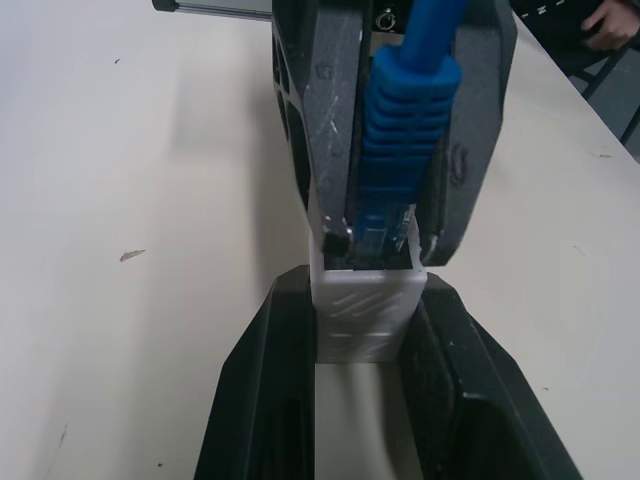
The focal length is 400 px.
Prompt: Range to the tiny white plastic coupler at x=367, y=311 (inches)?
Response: roughly 2.9 in

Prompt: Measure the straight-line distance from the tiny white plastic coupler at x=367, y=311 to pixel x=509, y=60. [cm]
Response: roughly 5.0 cm

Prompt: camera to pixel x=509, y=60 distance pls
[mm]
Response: roughly 66 mm

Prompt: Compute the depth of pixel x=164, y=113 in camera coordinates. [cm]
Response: roughly 14.7 cm

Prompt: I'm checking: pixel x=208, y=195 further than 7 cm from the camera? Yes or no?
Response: yes

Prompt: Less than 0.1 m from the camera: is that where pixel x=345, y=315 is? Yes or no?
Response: yes

